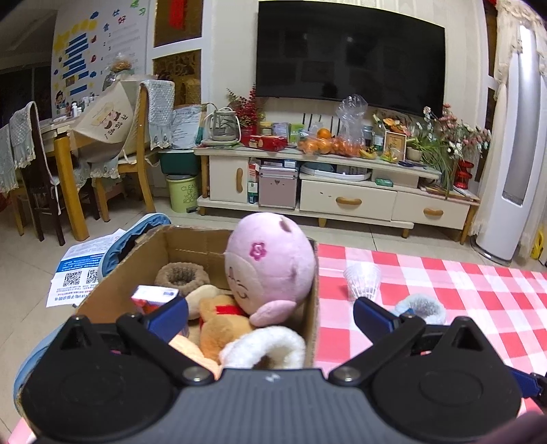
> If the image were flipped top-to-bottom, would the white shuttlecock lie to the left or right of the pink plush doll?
Right.
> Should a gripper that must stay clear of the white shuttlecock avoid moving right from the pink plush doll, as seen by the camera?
Yes.
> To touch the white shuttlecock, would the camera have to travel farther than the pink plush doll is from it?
Yes.
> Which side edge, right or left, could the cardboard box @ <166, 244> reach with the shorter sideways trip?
Left.
